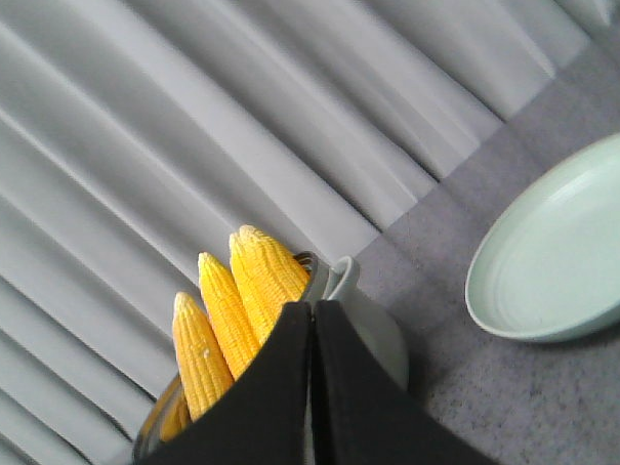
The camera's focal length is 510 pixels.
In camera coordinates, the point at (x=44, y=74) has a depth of 80 cm.
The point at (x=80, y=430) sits 112 cm from the camera.
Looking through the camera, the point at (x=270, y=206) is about 85 cm away.
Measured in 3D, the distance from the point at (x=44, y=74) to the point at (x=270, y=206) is 41 cm.
